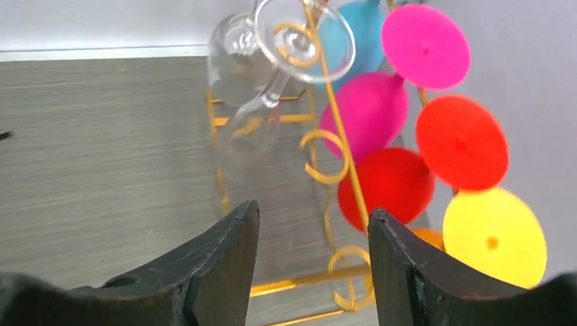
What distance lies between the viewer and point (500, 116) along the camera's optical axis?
0.500 m

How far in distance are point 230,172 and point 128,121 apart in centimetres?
16.0

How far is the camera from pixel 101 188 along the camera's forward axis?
1.705ft

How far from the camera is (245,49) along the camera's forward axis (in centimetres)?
35.2

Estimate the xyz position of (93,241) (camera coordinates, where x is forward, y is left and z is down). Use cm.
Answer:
(49.6, 24.4, 9.9)

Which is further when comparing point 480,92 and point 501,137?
point 480,92

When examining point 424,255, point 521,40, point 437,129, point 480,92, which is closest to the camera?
point 424,255

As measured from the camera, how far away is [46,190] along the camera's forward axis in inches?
19.83

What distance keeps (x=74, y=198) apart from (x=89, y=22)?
0.793 ft

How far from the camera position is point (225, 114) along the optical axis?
1.955 ft

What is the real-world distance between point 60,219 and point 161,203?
0.120 meters

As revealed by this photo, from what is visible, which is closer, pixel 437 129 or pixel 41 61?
pixel 437 129

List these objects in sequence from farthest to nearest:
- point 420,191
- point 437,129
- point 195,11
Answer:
point 195,11 > point 420,191 > point 437,129

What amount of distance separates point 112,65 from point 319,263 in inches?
16.57

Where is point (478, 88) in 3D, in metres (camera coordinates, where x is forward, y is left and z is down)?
(0.530, -0.275, -0.108)

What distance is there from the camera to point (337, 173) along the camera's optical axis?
1.993 feet

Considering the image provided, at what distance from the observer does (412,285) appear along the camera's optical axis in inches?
2.89

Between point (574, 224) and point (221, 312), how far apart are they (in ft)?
1.582

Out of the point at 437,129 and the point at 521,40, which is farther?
the point at 521,40

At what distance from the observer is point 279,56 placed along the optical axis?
0.797 feet

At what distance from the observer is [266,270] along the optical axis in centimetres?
53.2

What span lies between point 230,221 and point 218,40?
27.6 cm

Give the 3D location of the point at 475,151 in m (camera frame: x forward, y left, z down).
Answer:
(0.260, -0.133, -0.008)
